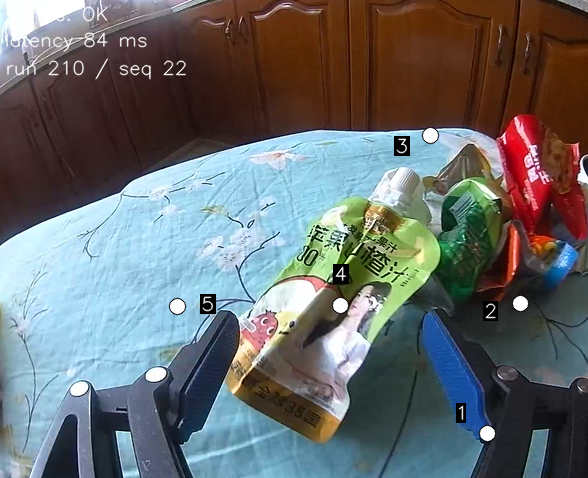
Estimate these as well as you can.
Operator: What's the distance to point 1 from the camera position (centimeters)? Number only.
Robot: 5
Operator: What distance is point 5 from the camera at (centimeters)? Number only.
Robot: 21
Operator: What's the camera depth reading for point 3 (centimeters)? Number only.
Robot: 34
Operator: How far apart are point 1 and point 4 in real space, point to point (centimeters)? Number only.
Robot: 10
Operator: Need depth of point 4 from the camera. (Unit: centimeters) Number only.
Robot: 14
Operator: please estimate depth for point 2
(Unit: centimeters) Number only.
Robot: 16
